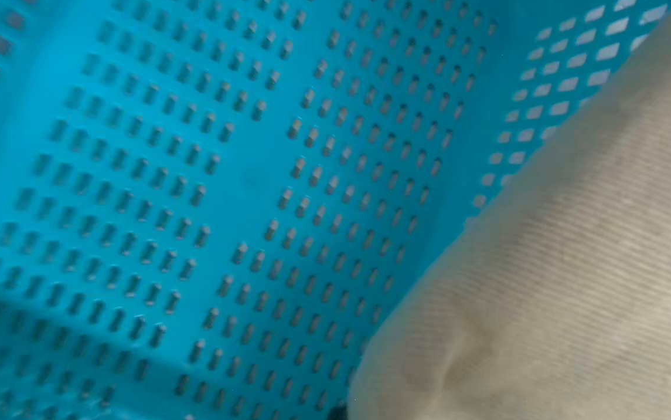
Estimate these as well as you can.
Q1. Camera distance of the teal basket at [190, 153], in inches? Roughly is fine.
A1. 9

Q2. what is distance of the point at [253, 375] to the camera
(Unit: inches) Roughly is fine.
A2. 9

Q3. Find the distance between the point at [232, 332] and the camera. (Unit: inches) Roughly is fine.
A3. 9

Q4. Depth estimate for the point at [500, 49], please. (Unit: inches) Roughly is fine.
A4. 9

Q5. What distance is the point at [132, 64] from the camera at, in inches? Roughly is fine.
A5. 8

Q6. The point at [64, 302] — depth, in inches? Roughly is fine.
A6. 8

